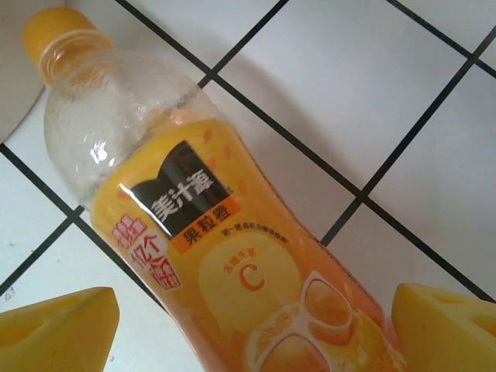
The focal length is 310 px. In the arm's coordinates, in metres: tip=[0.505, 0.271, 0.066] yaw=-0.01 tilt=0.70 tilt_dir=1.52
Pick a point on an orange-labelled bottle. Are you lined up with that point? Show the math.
Orange-labelled bottle: at (201, 233)
Going straight down, the gripper lands at: (254, 302)
Error right in the picture ≈ -0.015 m
Error up in the picture ≈ 0.020 m
Picture right, in the arm's axes = (cos(yaw), sin(yaw)) = (cos(-0.01), sin(-0.01)) = (1.000, -0.010)
Picture up, in the arm's axes = (-sin(yaw), cos(yaw)) = (0.010, 1.000)
Move = error right × picture right + error up × picture up = -0.015 × (1.000, -0.010) + 0.020 × (0.010, 1.000) = (-0.015, 0.020) m
Goal = tip + move = (0.505, 0.271) + (-0.015, 0.020) = (0.490, 0.291) m
Length of the move = √((-0.015)² + 0.020²) = 0.025 m
Lined up (within 0.02 m)? 0.025 ≥ 0.02, so no
